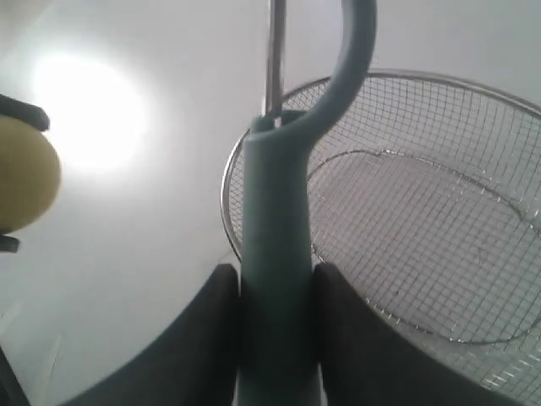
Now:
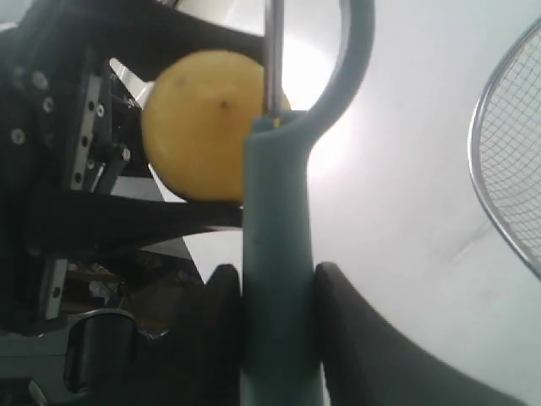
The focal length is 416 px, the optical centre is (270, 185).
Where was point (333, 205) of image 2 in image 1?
[123, 229]
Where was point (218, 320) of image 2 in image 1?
on the gripper
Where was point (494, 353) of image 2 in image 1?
hidden
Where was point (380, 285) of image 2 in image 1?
[157, 298]
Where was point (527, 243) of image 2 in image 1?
hidden
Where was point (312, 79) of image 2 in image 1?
[112, 109]
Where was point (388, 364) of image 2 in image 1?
on the gripper
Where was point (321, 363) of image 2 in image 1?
on the gripper
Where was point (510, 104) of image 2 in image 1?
hidden
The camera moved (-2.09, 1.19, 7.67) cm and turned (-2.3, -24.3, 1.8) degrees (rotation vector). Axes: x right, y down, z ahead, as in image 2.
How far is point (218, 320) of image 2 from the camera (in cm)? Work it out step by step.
Match in image 1: it moves with the camera, so can't triangulate
Estimated depth ≈ 8.9 cm
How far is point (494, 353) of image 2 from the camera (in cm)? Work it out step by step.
Match in image 1: hidden, so can't triangulate
Estimated depth ≈ 27.9 cm
